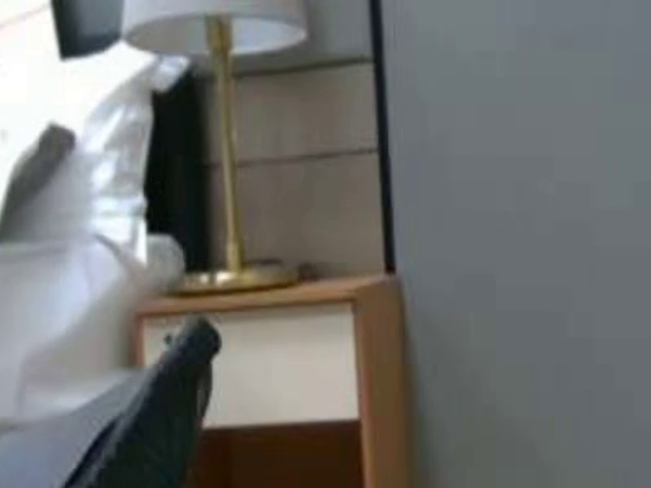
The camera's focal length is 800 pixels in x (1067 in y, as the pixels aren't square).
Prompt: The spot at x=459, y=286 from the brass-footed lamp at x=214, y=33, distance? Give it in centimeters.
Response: I'd say 54.1 centimeters.

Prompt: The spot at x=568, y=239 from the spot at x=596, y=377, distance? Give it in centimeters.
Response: I'd say 20.3 centimeters.

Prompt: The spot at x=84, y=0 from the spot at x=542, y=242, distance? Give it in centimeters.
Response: I'd say 95.7 centimeters.

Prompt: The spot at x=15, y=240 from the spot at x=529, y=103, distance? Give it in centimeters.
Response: I'd say 86.1 centimeters.

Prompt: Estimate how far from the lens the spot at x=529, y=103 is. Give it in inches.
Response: 57.3 inches, roughly.

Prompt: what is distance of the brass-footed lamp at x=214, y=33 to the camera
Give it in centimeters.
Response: 146.5 centimeters, roughly.

